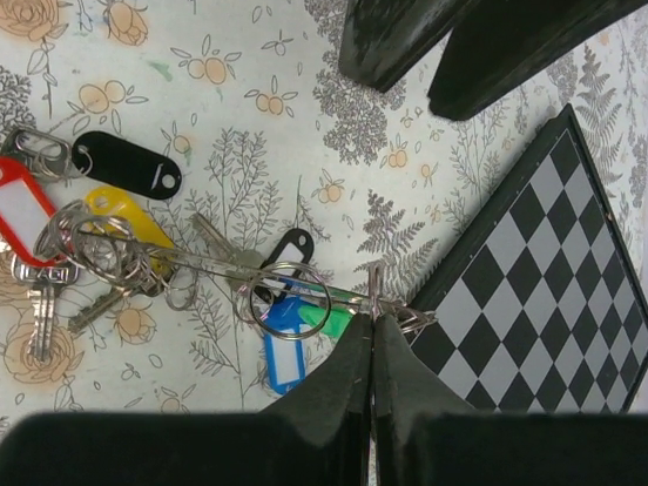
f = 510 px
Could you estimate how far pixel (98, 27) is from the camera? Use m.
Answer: 0.241 m
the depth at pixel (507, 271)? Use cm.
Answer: 37.7 cm
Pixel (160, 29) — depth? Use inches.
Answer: 10.1 in
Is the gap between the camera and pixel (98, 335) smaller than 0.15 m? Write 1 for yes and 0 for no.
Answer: 0
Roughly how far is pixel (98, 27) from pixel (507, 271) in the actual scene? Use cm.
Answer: 30.1 cm
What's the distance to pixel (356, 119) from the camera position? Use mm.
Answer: 320 mm
